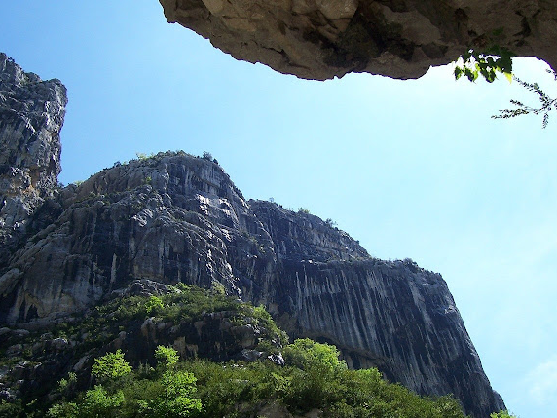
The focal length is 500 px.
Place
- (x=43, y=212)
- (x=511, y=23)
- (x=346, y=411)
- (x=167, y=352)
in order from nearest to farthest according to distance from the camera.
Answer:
1. (x=511, y=23)
2. (x=346, y=411)
3. (x=167, y=352)
4. (x=43, y=212)

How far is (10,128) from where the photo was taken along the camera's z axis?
7346 centimetres

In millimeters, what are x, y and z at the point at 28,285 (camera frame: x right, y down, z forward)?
(-27850, 8470, 54845)

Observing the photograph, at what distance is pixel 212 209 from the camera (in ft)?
260

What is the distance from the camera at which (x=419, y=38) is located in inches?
257

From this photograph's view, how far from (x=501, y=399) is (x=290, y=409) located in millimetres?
61851

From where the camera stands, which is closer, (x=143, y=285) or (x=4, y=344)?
(x=4, y=344)

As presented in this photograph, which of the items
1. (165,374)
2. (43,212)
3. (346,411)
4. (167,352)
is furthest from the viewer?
(43,212)

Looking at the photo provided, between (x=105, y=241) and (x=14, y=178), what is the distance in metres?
18.5

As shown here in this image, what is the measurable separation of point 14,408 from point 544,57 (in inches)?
1736

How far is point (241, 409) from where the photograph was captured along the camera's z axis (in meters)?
26.9

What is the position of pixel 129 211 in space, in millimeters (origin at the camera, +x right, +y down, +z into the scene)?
(-20110, 396, 66454)

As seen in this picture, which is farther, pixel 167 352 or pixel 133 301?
pixel 133 301

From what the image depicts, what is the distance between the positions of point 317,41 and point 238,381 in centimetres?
2766

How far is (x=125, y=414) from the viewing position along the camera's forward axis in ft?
94.4

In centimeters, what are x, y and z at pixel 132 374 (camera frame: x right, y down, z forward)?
(-1151, 1309, 3907)

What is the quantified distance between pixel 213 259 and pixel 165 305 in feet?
57.1

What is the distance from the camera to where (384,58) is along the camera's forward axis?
22.5 ft

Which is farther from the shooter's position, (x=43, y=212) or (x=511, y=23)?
(x=43, y=212)

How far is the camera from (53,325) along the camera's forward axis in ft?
170

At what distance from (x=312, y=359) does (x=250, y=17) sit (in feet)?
141

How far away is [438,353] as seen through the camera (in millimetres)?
77744

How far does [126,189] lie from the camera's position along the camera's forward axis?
76.6 m
